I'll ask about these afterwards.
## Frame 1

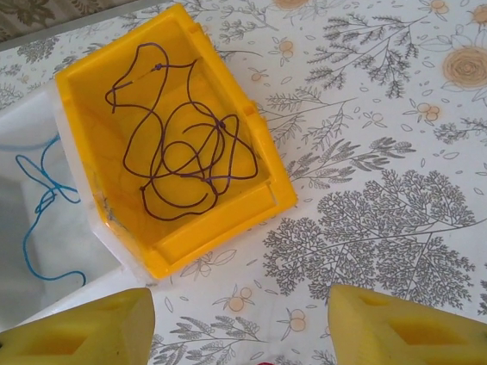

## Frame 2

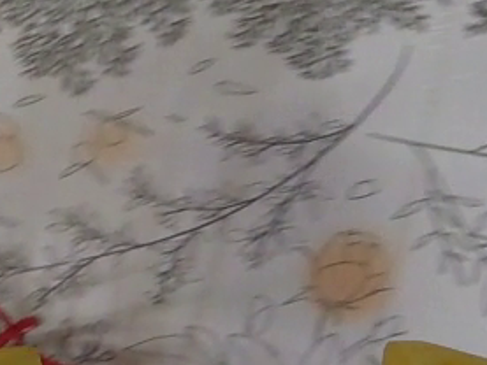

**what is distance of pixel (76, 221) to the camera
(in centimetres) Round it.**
~18 cm

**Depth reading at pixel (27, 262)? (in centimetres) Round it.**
~18 cm

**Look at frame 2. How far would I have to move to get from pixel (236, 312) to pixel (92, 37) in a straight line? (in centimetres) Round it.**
~8 cm

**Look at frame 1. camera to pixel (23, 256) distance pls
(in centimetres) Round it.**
~30 cm

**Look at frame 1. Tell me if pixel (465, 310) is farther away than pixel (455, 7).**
No

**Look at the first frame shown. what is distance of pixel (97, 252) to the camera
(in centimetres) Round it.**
~30 cm

